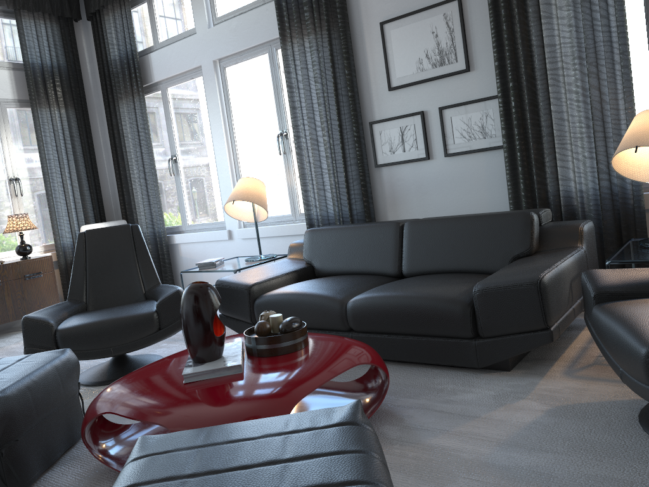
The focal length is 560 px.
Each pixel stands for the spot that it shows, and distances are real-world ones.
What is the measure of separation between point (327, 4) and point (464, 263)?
2160mm

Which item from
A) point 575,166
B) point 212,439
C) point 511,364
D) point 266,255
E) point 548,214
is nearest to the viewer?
point 212,439

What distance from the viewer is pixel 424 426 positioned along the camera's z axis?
1956 millimetres

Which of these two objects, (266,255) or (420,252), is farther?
(266,255)

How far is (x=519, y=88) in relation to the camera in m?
3.25

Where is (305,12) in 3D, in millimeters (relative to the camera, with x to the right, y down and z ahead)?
(-136, -1510, 4079)

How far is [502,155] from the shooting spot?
347 centimetres

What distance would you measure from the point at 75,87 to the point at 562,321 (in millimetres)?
5180

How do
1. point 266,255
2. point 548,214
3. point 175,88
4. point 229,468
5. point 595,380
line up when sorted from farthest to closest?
1. point 175,88
2. point 266,255
3. point 548,214
4. point 595,380
5. point 229,468

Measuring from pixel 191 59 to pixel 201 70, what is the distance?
0.14 meters

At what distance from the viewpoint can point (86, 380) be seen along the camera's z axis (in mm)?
3033

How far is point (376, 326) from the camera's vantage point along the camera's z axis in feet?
8.56

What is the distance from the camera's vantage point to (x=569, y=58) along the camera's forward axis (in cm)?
306

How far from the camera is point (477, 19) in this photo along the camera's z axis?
3.44 meters

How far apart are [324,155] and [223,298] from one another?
1.47m

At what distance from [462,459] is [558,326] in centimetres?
77

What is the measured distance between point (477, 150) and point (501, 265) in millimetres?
1005

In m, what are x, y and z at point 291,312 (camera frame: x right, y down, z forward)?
(-0.17, 0.47, 2.91)

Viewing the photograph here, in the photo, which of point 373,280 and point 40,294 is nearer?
point 373,280

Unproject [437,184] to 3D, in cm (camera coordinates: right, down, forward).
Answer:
(76, -24, 375)

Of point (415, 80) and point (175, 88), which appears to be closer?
point (415, 80)

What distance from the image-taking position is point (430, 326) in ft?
7.99

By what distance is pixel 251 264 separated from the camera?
3.94 meters
